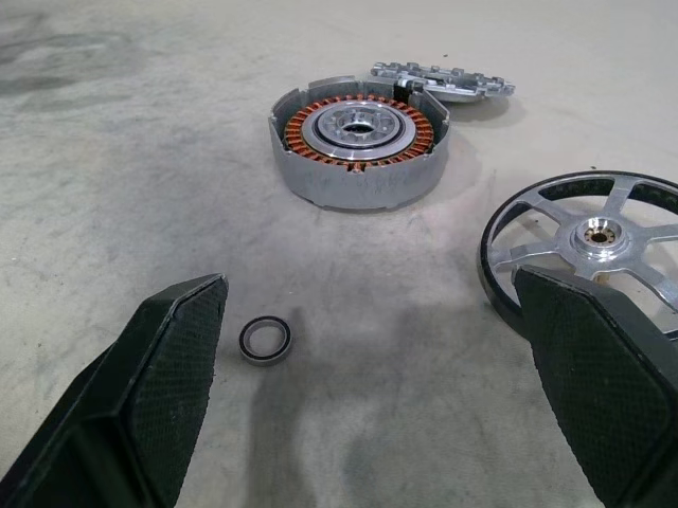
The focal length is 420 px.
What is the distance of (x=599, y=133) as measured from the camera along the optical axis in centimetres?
23.4

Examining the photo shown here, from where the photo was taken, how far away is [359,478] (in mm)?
119

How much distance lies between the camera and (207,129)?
252 mm

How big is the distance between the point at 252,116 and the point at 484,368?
20.0 centimetres

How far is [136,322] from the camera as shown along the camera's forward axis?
0.231ft

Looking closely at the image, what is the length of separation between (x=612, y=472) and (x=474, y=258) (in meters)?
0.112

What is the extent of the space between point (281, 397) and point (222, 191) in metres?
0.115

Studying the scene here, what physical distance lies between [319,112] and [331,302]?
0.117 m

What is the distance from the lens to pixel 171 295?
0.080 meters

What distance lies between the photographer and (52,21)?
1.307 feet

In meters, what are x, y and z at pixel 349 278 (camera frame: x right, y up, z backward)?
(0.006, -0.010, -0.169)

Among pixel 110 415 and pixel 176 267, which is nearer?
pixel 110 415

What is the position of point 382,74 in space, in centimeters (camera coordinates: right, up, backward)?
(3.0, 11.3, -26.3)

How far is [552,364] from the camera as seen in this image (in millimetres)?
84

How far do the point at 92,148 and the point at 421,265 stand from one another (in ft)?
0.667

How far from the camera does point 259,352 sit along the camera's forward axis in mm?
146

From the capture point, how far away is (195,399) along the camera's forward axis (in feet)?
0.261

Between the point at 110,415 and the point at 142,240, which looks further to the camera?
the point at 142,240

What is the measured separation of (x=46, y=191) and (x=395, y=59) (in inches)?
9.58

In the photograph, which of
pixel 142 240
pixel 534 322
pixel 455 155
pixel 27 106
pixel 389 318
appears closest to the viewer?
pixel 534 322

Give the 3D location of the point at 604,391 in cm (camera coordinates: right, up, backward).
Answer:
(4.5, -2.3, -6.8)

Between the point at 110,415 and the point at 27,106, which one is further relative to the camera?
the point at 27,106

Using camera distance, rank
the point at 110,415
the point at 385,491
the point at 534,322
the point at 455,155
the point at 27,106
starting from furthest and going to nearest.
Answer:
the point at 27,106 > the point at 455,155 > the point at 385,491 > the point at 534,322 > the point at 110,415
